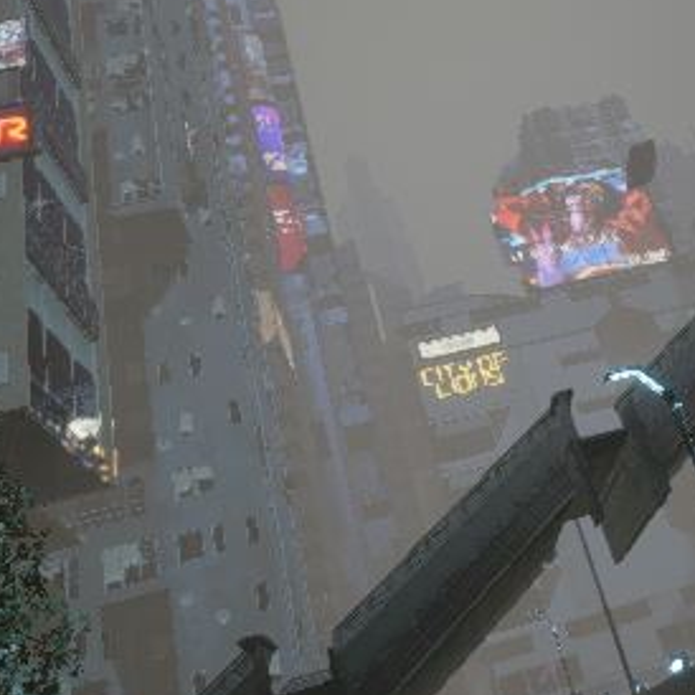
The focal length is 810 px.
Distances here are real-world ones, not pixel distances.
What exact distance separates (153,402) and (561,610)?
50.6m

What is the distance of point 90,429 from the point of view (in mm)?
27223

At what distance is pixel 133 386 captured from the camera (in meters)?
47.3

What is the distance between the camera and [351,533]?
244ft

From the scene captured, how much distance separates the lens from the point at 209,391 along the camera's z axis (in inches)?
1631

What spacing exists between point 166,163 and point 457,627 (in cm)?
3504

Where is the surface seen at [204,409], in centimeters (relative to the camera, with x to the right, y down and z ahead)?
(-634, 306, 4099)

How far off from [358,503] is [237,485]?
40795 millimetres

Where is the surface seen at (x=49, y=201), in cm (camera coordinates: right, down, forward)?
(-920, -466, 2897)

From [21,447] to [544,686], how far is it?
6280cm

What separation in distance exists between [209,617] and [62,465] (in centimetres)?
1385

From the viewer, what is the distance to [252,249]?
80.3 metres

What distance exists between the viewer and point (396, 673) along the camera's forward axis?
46.7 feet

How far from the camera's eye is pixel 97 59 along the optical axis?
53.4 m

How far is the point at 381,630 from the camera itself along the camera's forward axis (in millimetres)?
14735

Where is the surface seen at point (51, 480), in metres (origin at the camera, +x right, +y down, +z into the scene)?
(-8.23, 3.96, 25.89)

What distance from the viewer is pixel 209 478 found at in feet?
129

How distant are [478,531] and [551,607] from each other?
66.5 m
